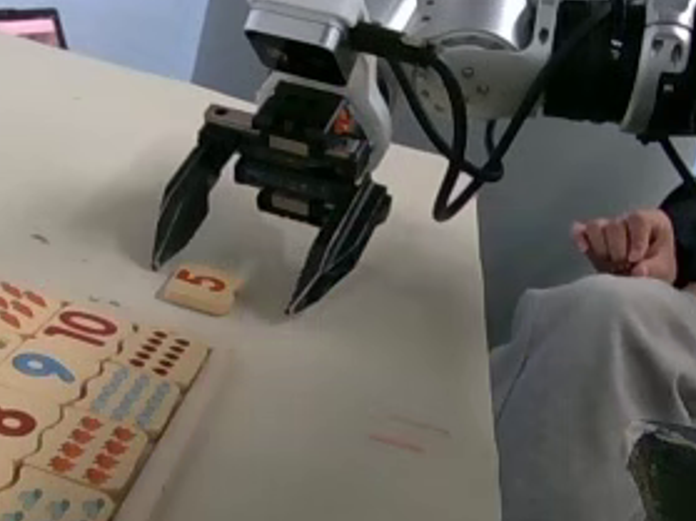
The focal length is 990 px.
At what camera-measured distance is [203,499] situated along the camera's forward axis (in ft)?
0.900

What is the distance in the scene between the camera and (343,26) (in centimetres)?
42.5

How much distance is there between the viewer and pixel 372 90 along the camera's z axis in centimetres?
46.3

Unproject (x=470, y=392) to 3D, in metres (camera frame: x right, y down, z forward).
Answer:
(0.048, 0.053, 0.402)

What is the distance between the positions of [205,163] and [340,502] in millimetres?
212

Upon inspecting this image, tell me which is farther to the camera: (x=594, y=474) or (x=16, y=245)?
(x=594, y=474)

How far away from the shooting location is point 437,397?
38.8 centimetres

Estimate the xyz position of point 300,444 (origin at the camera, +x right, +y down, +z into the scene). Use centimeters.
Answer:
(-1.6, 6.0, 32.2)

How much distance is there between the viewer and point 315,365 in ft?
1.253

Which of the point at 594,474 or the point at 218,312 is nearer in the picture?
the point at 218,312

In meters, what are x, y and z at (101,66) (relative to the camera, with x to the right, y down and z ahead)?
(-0.195, -0.153, 0.777)

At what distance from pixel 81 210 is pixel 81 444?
0.702 ft

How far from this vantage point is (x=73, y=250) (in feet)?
1.381

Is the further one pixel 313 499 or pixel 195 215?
pixel 195 215

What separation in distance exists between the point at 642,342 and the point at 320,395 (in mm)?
680

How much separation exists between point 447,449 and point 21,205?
23.1cm

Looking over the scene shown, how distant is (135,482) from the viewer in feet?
0.879

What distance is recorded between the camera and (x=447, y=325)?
0.464m

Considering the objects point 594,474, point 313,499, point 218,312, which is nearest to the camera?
point 313,499

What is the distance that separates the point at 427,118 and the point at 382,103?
0.037m

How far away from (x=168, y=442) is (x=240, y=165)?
0.658 ft

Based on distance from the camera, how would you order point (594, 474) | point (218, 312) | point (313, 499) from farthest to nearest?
point (594, 474) > point (218, 312) > point (313, 499)

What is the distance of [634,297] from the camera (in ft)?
3.286
